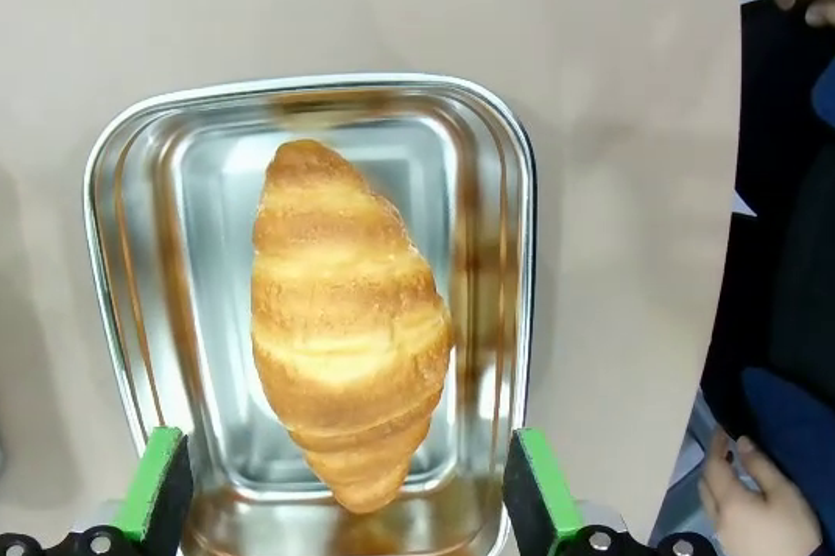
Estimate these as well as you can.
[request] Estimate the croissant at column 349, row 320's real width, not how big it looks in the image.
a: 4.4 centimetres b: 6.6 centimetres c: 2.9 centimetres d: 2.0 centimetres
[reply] b
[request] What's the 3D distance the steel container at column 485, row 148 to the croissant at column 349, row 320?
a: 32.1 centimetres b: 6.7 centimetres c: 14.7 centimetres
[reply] b
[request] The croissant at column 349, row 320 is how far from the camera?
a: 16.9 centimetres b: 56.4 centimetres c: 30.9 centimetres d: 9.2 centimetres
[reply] a
